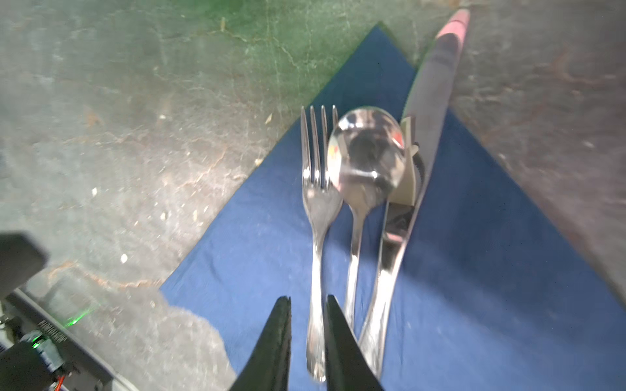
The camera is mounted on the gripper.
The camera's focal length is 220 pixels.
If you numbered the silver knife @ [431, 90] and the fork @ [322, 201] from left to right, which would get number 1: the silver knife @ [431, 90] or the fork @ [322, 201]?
The fork.
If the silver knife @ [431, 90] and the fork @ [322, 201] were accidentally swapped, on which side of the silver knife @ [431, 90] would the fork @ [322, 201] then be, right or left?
Right.
